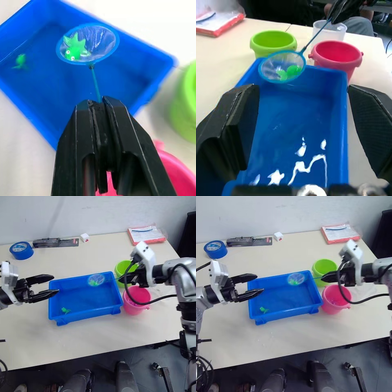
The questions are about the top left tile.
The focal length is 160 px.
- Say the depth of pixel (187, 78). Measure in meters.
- 0.194 meters.
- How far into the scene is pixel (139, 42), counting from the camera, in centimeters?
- 23.6 centimeters.
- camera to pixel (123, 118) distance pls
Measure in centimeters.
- 6.8 centimeters.
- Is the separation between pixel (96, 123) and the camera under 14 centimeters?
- Yes.
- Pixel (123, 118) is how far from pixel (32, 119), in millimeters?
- 168 millimeters.
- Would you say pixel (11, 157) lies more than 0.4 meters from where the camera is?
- No.
